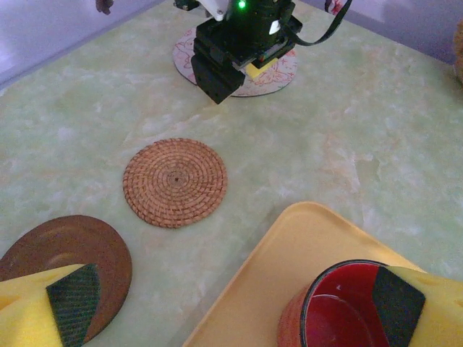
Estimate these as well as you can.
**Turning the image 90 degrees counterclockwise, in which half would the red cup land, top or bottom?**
Top.

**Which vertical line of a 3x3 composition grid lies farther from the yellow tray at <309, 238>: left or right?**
Left.

